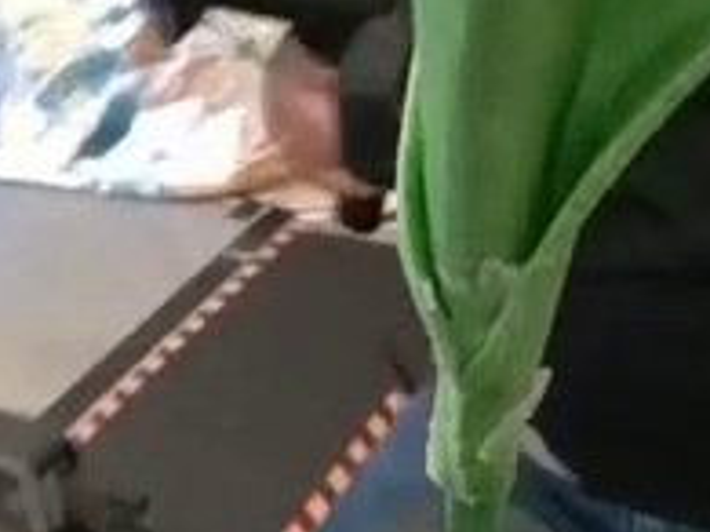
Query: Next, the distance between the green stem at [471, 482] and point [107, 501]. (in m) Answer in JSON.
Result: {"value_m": 0.39}
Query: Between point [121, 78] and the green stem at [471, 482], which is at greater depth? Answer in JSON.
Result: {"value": "point [121, 78]"}
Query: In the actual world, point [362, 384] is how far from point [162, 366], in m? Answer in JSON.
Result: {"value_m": 0.36}
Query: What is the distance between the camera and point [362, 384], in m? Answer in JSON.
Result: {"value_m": 1.93}
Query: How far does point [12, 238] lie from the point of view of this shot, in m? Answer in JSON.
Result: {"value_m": 2.57}
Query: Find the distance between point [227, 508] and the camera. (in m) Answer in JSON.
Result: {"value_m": 1.70}
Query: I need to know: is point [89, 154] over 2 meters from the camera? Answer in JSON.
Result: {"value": true}
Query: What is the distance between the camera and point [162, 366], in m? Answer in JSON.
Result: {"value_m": 2.03}
